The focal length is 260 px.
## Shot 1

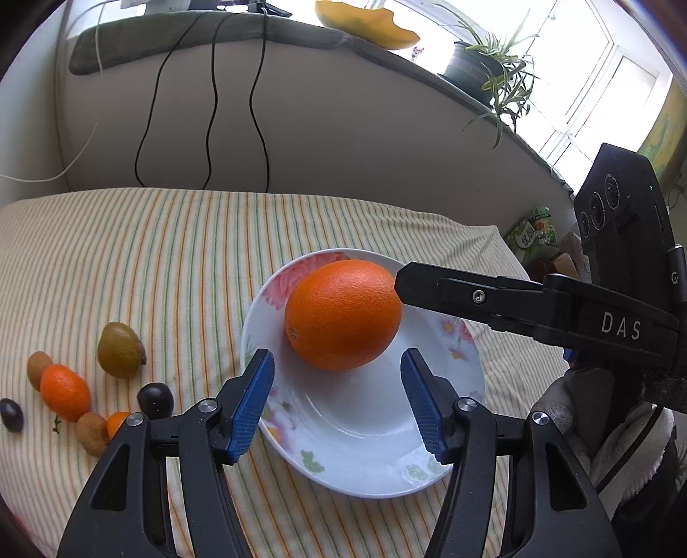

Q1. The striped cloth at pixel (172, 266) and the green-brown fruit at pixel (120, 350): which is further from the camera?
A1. striped cloth

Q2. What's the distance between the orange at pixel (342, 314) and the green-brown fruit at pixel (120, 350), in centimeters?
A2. 13.0

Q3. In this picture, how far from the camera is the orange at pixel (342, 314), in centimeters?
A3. 13.5

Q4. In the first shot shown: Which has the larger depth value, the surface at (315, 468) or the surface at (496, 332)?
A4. surface at (496, 332)

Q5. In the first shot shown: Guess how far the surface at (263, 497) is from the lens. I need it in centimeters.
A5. 11.0

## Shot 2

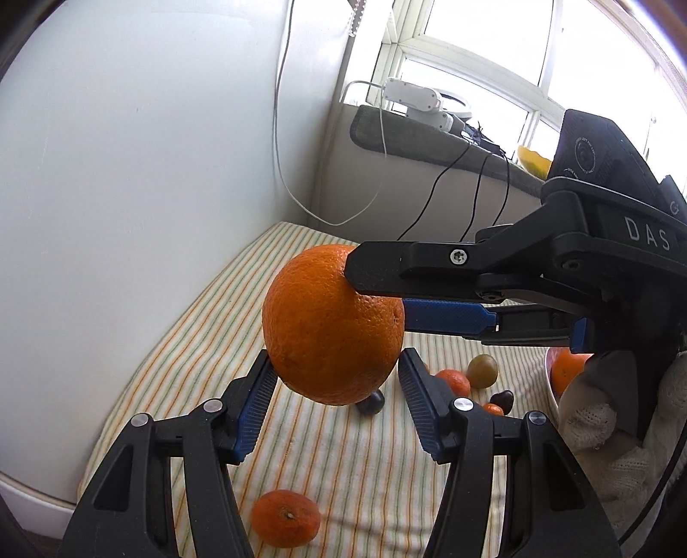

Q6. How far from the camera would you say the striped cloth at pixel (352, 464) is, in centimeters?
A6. 15.4

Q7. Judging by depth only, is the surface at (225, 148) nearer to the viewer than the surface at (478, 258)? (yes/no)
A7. no

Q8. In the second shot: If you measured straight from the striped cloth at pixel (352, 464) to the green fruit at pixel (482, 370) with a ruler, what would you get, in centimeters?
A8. 15.4

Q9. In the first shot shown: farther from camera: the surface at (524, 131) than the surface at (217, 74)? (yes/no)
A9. yes

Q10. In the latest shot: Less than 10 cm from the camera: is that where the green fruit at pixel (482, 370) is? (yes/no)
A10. no

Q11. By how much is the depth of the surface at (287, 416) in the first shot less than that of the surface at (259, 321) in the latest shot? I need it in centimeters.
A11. 11.1

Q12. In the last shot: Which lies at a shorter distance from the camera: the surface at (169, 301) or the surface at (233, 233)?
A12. surface at (169, 301)

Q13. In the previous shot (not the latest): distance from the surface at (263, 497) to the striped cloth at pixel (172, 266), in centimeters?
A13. 17.5

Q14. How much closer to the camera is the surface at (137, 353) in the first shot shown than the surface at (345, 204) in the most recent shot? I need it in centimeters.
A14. 40.9

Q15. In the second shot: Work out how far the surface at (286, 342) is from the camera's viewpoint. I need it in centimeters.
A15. 9.5

